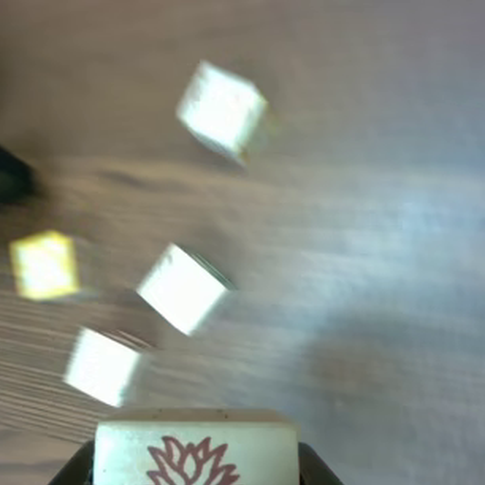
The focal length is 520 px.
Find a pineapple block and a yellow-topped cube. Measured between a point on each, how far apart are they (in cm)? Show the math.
Pineapple block: pixel (194, 466), depth: about 8.3 cm
Yellow-topped cube: pixel (46, 274), depth: about 27.0 cm
Difference across the image: about 8.5 cm
Depth difference = 27.0 - 8.3 = 18.7 cm
Distance = sqrt(difference across the image^2 + depth difference^2) = sqrt(8.5^2 + 18.7^2) = 20.5 cm
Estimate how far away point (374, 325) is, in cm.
24.6
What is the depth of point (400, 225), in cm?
24.5
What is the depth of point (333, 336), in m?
0.25
